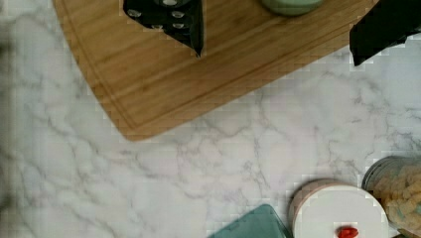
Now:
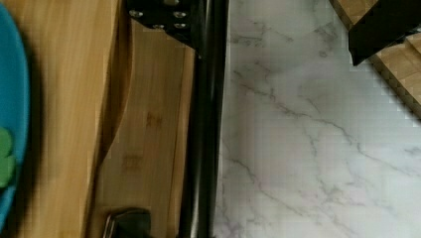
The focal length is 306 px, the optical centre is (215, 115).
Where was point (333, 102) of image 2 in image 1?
[84, 127]
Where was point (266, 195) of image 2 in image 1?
[48, 184]
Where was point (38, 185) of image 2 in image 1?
out of view
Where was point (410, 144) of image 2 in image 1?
[122, 150]
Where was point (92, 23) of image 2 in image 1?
out of view
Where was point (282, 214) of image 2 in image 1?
[57, 194]
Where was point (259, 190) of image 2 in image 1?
[44, 182]
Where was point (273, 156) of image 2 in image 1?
[51, 160]
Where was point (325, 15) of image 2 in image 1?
[79, 70]
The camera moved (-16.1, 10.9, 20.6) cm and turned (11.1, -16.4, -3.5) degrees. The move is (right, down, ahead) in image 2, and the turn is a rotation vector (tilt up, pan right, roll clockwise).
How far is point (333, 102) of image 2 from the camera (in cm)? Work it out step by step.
Same point in image 1: (84, 127)
Lens distortion: small
Corrected for the turn = (84, 127) rotated by (-11.1, 16.4, 3.5) degrees = (175, 180)
Disparity in x = 175 - 333 = -158 px
Pixels from centre = 175 - 215 = -40 px
Depth = (focal length * move right - pixels from centre * move ahead) / disparity = (306 * (-16.1) - (-40) * 20.6) / (-158) = (-4926.6 - (-824)) / (-158) = -4102.6 / (-158) = 26.0 cm
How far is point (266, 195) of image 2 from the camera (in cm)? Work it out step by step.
Same point in image 1: (48, 184)
Lens distortion: small
Corrected for the turn = (48, 184) rotated by (-11.1, 16.4, 3.5) degrees = (137, 231)
Disparity in x = 137 - 266 = -129 px
Pixels from centre = 137 - 215 = -78 px
Depth = (focal length * move right - pixels from centre * move ahead) / disparity = (306 * (-16.1) - (-78) * 20.6) / (-129) = (-4926.6 - (-1606.8)) / (-129) = -3319.8 / (-129) = 25.7 cm
